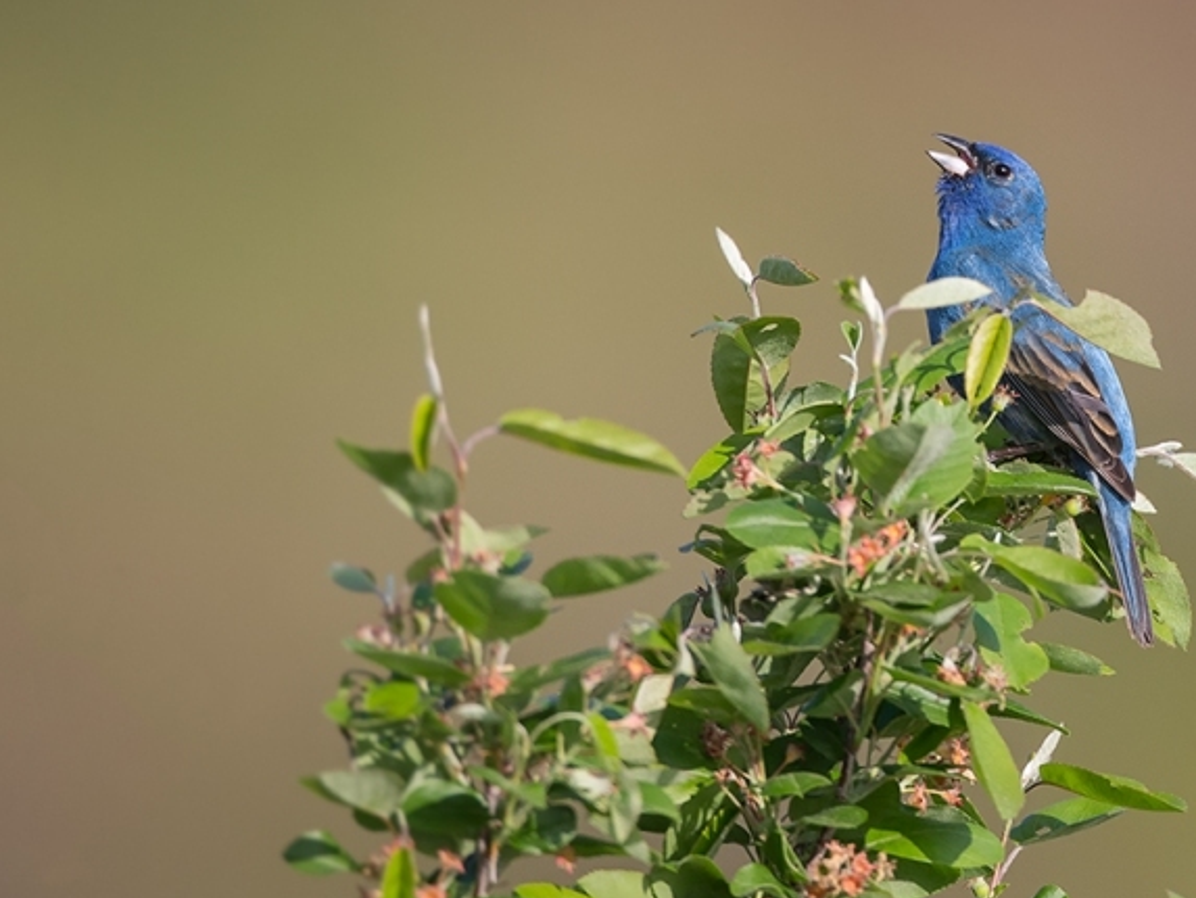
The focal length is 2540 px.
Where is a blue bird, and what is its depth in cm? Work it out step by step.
Position in the image: (1040, 343)
Opposite edges: (944, 134), (1149, 644)
Span in pixels = √((1149 - 944)² + (644 - 134)²) = 550 px
Actual span ≈ 13.0 cm
Depth = focal length × actual span / span in pixels = 2540 × 13.0 / 550 = 60.0 cm
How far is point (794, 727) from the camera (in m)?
0.37
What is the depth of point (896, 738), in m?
0.37
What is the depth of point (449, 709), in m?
0.33
